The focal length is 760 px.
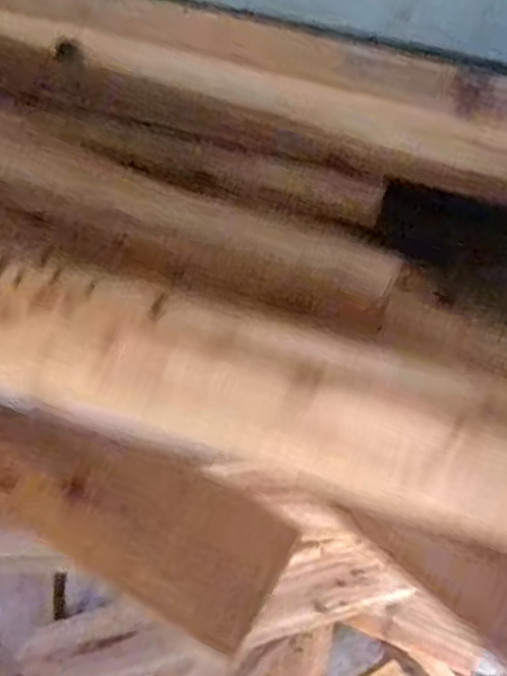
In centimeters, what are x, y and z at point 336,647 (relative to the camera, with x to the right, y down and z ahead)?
(9.2, 33.4, 88.1)

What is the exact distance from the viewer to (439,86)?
401 mm

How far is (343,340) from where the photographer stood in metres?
0.363

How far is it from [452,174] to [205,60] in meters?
0.155

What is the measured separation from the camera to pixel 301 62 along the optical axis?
1.352 feet

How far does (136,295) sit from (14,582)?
1.777 ft

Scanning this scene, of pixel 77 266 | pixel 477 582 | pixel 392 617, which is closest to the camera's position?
pixel 77 266

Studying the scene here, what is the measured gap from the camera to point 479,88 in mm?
393

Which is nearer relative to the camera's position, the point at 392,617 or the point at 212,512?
the point at 212,512

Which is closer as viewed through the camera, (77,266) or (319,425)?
(319,425)

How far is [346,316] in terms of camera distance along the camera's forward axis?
37.4 centimetres

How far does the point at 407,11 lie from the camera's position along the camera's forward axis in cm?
36.7

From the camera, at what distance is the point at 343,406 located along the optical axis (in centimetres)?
34.1

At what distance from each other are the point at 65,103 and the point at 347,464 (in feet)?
0.902

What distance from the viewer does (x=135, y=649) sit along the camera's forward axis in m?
0.754

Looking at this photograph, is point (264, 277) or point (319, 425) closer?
point (319, 425)

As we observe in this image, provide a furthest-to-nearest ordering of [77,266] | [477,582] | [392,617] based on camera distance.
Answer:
[392,617], [477,582], [77,266]

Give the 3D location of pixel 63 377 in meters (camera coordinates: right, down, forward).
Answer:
(-0.084, 0.016, 0.345)

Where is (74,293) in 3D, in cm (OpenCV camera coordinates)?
(-8.4, -2.2, 36.3)

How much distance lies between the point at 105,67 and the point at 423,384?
25.9 cm

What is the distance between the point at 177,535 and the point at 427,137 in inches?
9.82

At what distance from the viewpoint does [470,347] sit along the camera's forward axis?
38.3cm

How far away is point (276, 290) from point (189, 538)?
0.129m
